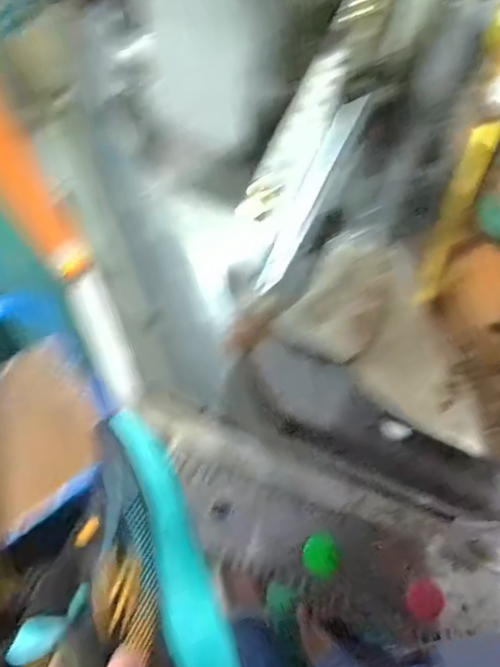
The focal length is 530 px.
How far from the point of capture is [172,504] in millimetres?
359

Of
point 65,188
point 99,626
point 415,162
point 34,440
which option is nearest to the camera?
point 99,626

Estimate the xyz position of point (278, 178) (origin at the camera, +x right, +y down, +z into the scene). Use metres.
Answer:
(0.029, -0.160, 0.544)

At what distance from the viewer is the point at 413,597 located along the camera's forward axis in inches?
22.89

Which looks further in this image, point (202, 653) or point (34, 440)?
point (34, 440)

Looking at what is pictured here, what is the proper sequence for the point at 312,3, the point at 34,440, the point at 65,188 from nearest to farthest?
1. the point at 312,3
2. the point at 65,188
3. the point at 34,440

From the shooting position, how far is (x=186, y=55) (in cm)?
70.2

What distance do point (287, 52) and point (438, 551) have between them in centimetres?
65.0

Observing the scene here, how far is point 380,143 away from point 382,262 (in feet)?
0.546

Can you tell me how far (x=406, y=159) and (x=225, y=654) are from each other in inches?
18.46

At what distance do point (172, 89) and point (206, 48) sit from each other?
0.258 ft

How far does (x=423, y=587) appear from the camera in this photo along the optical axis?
57.8cm

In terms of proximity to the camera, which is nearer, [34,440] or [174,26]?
[174,26]

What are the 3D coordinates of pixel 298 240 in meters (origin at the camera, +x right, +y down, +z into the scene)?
(0.043, -0.083, 0.473)

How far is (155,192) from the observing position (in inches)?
32.77

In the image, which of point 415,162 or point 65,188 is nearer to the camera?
point 415,162

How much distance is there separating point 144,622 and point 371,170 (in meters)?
0.470

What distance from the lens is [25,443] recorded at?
947mm

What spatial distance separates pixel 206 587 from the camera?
0.348m

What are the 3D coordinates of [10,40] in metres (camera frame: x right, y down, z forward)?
(-0.397, -0.487, 0.880)

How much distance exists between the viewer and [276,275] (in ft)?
1.509

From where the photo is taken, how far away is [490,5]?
1.966 feet

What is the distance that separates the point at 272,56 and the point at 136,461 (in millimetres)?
554
